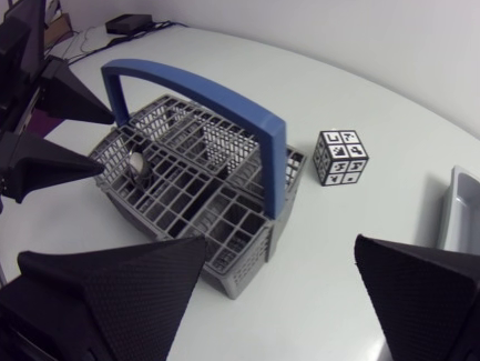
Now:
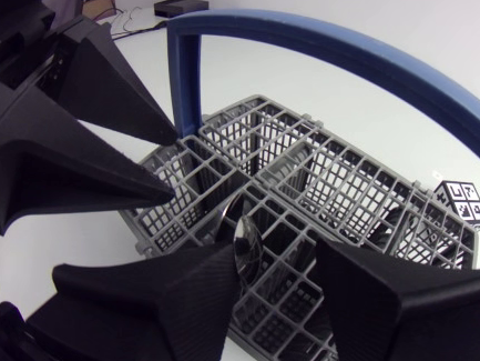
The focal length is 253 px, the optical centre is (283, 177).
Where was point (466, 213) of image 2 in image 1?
[340, 153]
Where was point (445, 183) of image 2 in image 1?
[322, 133]
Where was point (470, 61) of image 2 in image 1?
[375, 30]
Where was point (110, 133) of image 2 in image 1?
[80, 139]
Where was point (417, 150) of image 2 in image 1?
[318, 114]
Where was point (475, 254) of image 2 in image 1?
[300, 169]
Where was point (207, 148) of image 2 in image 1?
[132, 130]
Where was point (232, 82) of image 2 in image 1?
hidden
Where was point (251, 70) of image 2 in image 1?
hidden
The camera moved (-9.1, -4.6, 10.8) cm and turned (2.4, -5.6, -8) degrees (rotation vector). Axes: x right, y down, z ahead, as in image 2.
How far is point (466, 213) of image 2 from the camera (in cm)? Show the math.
Same point in image 1: (340, 153)
Lens distortion: too large to triangulate
Depth ≈ 23.0 cm
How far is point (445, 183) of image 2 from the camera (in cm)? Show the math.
Same point in image 1: (322, 133)
Lens distortion: too large to triangulate
Depth ≈ 25.5 cm
